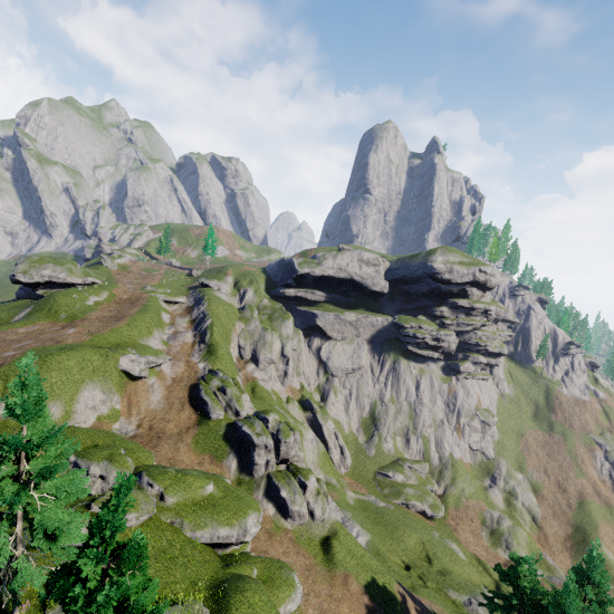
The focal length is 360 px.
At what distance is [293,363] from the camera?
6570 cm

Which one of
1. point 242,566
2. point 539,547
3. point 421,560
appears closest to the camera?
point 242,566

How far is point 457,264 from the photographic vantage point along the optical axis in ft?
241

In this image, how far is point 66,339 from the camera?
138 ft

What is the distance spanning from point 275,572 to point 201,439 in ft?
62.7

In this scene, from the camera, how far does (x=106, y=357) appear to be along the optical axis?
39.9 meters

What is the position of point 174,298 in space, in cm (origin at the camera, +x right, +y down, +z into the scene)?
(-2414, -137, 6415)

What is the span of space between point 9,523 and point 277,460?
2611 centimetres

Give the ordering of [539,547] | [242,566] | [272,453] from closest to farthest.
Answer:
[242,566], [272,453], [539,547]

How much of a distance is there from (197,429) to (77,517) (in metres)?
24.8

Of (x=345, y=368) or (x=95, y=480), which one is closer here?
(x=95, y=480)

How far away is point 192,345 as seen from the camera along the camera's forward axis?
53327 millimetres

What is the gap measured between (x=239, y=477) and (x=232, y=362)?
1924cm

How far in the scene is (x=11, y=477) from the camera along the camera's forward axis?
15261 millimetres

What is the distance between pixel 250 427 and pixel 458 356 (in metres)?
54.2

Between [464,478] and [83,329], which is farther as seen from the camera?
[464,478]

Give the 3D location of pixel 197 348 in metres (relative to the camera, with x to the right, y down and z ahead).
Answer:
(-16.53, 6.40, 52.66)

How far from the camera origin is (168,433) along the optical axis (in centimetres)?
3898

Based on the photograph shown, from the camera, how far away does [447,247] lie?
77.1 metres

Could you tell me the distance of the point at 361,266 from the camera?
2964 inches

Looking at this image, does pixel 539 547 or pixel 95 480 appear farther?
pixel 539 547

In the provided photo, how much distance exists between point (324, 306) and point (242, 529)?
5553 centimetres

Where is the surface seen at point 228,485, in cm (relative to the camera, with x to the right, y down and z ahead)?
(-625, 1418, 2753)
